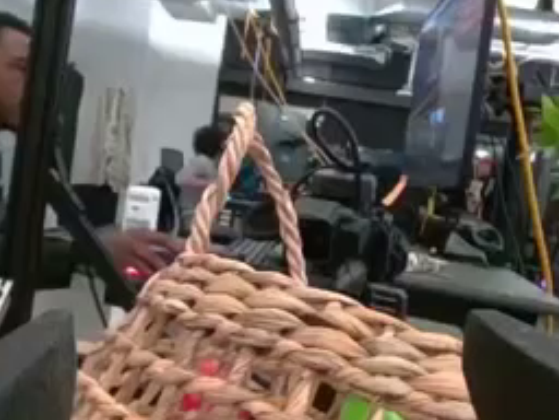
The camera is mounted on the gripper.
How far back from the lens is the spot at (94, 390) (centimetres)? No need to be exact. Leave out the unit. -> 24
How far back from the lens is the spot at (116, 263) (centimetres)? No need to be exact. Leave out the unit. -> 77
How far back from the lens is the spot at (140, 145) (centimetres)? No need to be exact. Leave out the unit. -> 555
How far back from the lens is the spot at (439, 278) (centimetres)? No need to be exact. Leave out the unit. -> 118
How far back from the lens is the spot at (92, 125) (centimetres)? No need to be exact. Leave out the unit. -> 559
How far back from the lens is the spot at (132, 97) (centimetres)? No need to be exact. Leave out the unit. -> 556
